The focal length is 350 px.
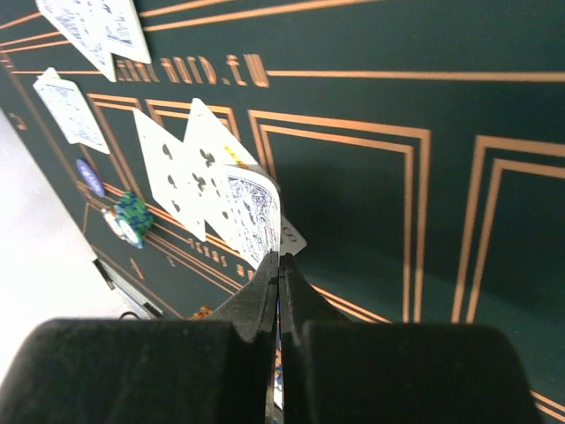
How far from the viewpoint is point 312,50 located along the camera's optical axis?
0.113m

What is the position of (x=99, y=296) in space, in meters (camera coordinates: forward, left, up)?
(0.810, 0.433, -0.191)

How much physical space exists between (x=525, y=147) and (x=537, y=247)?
0.103 feet

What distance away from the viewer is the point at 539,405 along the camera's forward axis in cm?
13.1

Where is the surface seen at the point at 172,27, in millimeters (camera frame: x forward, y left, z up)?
(154, 49, 84)

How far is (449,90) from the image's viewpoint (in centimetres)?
9.2

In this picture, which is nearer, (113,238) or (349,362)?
(349,362)

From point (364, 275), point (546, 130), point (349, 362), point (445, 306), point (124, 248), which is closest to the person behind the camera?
point (349, 362)

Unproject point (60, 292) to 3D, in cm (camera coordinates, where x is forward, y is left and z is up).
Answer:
(73.9, 48.0, -16.7)

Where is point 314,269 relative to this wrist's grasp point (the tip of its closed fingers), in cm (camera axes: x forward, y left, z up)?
(3.6, -1.8, -0.9)

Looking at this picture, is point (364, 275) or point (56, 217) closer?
point (364, 275)

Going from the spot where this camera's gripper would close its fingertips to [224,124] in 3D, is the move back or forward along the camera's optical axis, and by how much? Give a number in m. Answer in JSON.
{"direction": "forward", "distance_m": 0.019}

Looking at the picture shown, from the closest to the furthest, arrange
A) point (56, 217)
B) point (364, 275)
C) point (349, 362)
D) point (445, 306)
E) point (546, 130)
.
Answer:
point (349, 362) → point (546, 130) → point (445, 306) → point (364, 275) → point (56, 217)

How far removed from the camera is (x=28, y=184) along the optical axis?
630 mm

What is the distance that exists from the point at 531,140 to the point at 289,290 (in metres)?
0.074

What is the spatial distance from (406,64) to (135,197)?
28.1 cm

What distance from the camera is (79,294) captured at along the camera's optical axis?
0.774 metres

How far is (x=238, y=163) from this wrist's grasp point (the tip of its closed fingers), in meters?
0.059

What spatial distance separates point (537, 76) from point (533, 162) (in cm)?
2.1

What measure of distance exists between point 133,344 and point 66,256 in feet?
2.704

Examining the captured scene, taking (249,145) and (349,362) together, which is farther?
(249,145)

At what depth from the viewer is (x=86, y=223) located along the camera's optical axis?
586 mm

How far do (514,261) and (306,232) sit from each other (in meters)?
0.089

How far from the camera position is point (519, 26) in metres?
0.075

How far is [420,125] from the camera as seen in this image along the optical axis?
0.103m

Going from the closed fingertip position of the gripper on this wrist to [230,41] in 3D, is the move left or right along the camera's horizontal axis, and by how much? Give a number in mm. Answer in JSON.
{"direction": "left", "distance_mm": 19}

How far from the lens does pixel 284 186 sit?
0.164 m
